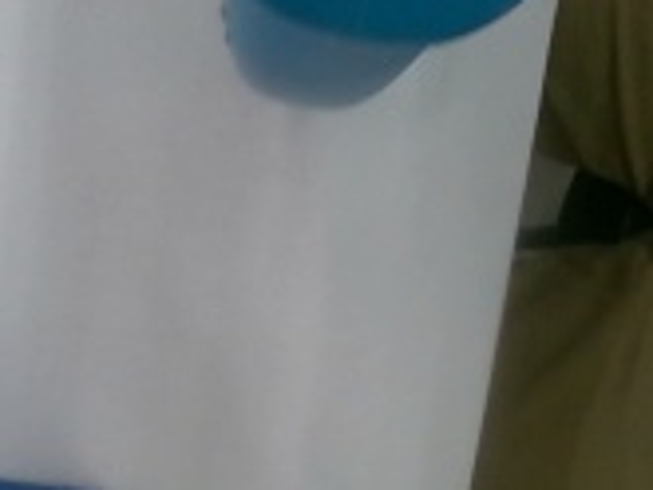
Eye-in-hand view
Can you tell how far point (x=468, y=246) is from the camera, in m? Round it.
About 0.31 m from the camera.
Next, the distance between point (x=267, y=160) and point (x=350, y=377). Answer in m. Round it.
It's about 0.08 m.
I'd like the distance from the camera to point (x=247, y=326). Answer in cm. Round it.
Depth: 31 cm.
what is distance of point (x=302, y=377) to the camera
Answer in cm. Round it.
Estimated at 32 cm.
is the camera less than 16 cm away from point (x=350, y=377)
no
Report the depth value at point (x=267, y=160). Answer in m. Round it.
Somewhere near 0.31 m.
